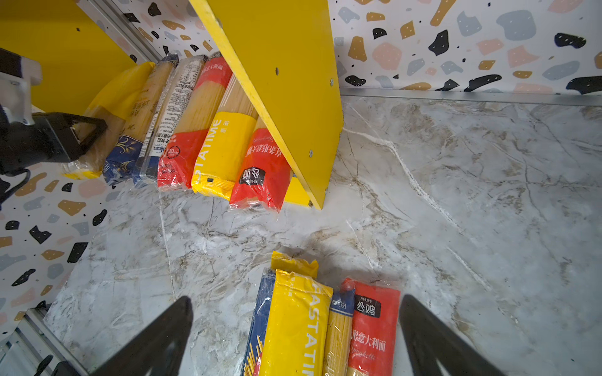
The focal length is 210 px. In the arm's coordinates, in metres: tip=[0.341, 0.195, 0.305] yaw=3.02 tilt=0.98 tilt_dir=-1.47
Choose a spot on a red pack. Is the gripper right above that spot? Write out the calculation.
Red pack: pixel (264, 180)
Going straight down, the gripper lands at: (346, 303)
Gap right in the image ≈ -0.070 m
Gap up in the image ≈ 0.123 m
Image right, in the arm's axes = (cos(yaw), sin(yaw)) = (cos(3.02), sin(3.02)) = (-0.993, 0.121)
Image up, in the arm's axes = (-sin(yaw), cos(yaw)) = (-0.121, -0.993)
Move = gap right * image right + gap up * image up = -0.070 * (-0.993, 0.121) + 0.123 * (-0.121, -0.993) = (0.055, -0.131) m
New position = tip + move = (0.341, 0.195) + (0.055, -0.131) = (0.396, 0.064) m
Distance to move = sqrt(0.055^2 + (-0.131)^2) = 0.142 m
Lined up (within 0.02 m)? 0.142 >= 0.02, so no
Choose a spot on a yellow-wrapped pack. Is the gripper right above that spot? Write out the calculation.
Yellow-wrapped pack: pixel (298, 321)
Going straight down, the gripper lands at: (346, 303)
Gap right in the image ≈ -0.064 m
Gap up in the image ≈ -0.020 m
Image right, in the arm's axes = (cos(yaw), sin(yaw)) = (cos(3.02), sin(3.02)) = (-0.993, 0.121)
Image up, in the arm's axes = (-sin(yaw), cos(yaw)) = (-0.121, -0.993)
Move = gap right * image right + gap up * image up = -0.064 * (-0.993, 0.121) + (-0.020) * (-0.121, -0.993) = (0.066, 0.012) m
New position = tip + move = (0.341, 0.195) + (0.066, 0.012) = (0.407, 0.207) m
Distance to move = sqrt(0.066^2 + 0.012^2) = 0.067 m
Lined up (within 0.02 m)? 0.067 >= 0.02, so no
